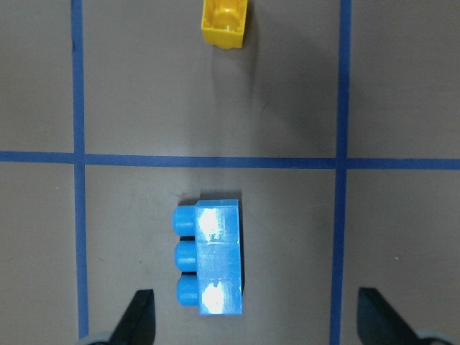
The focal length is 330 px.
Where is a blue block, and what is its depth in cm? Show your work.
Location: (213, 263)
Endpoints: (174, 257), (241, 255)
Apparent size = √((241 − 174)² + (257 − 255)²) = 67 px
True size ≈ 5.8 cm
Distance = focal length × true size ÷ apparent size = 330 × 5.8 ÷ 67 = 28.6 cm
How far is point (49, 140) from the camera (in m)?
0.303
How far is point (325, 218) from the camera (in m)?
0.308
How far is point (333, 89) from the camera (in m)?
0.296
